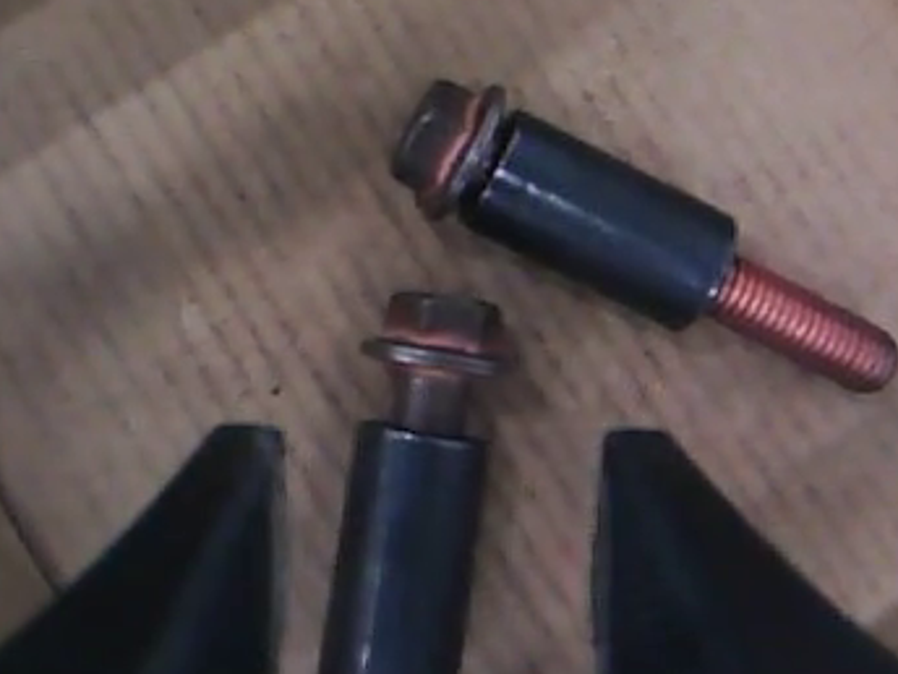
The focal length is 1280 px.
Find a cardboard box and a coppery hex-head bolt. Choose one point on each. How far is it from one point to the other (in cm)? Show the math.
Cardboard box: pixel (6, 155), depth ≈ 17.6 cm
Coppery hex-head bolt: pixel (523, 181), depth ≈ 16.8 cm
Offset in the image plane ≈ 7.0 cm
Depth offset = 17.6 − 16.8 = 0.8 cm
Total distance = √(offset in the image plane² + depth offset²) = √(7.0² + 0.8²) = 7.0 cm
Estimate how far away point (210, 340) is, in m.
0.18
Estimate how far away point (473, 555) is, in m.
0.17
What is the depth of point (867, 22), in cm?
19.3
